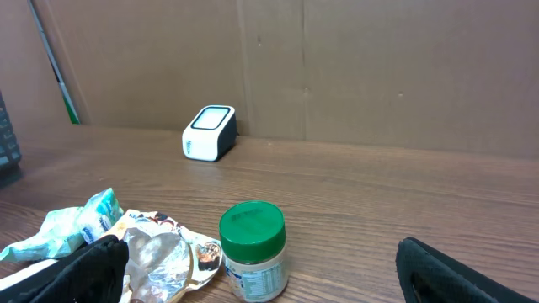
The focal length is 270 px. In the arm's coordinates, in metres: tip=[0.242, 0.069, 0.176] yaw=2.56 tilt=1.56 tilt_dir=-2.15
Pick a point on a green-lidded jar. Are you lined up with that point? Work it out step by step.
Green-lidded jar: at (251, 224)
Going straight down, the gripper lands: below the image
Error right in the image ≈ -0.023 m
Error up in the image ≈ 0.140 m
Image right, in the arm's axes = (cos(yaw), sin(yaw)) = (cos(2.56), sin(2.56)) = (-0.836, 0.549)
Image up, in the arm's axes = (-sin(yaw), cos(yaw)) = (-0.549, -0.836)
Move = error right × image right + error up × image up = -0.023 × (-0.836, 0.549) + 0.140 × (-0.549, -0.836) = (-0.058, -0.130) m
Target = tip + move = (0.242, 0.069) + (-0.058, -0.130) = (0.184, -0.061) m
Length of the move = √((-0.058)² + (-0.130)²) = 0.142 m
Lined up (within 0.02 m)? 0.142 ≥ 0.02, so no
